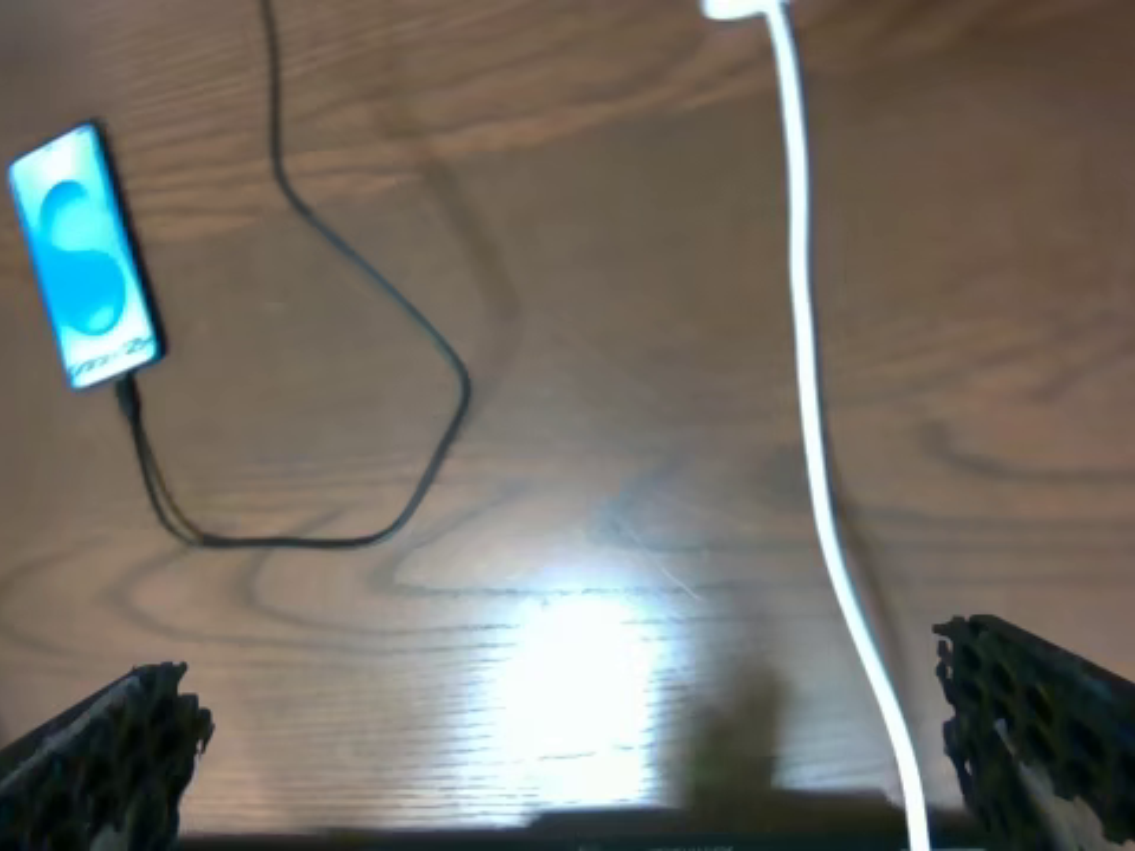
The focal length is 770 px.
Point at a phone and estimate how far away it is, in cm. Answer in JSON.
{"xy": [88, 270], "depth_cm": 48.3}
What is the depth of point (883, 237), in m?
0.38
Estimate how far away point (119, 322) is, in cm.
47.9
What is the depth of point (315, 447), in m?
0.46
